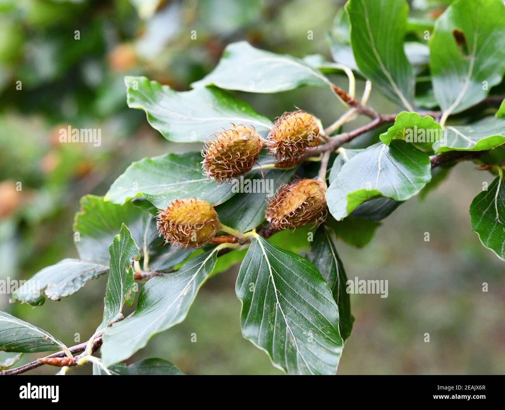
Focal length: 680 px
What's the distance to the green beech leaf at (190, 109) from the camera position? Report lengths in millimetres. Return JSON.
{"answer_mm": 295}

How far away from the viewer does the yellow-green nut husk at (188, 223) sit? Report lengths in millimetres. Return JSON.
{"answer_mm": 252}

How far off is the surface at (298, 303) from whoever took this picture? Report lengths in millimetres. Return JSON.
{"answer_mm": 250}

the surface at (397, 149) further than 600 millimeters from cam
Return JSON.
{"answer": false}

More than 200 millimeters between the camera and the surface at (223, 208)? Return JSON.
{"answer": true}

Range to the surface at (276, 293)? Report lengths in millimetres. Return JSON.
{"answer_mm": 253}

